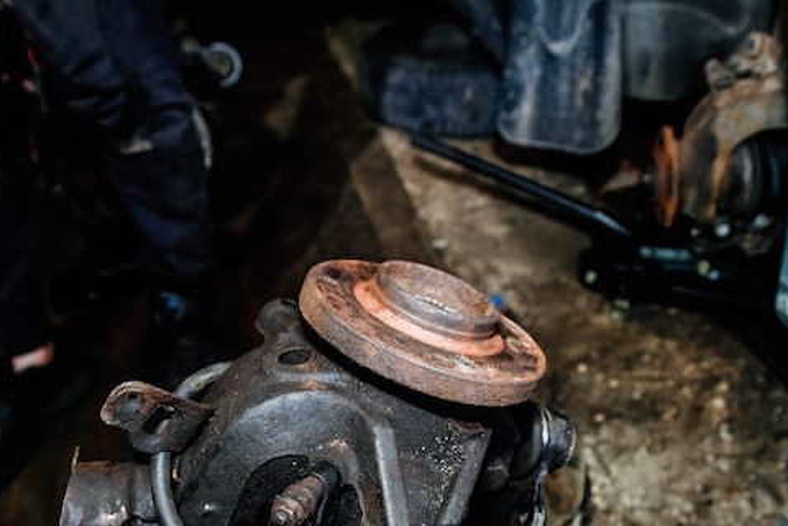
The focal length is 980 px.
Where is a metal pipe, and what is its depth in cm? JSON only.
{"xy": [524, 184], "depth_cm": 131.2}
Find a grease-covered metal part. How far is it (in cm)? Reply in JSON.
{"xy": [319, 449], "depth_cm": 65.5}
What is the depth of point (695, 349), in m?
1.158
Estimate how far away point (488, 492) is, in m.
0.734
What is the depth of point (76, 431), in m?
1.095
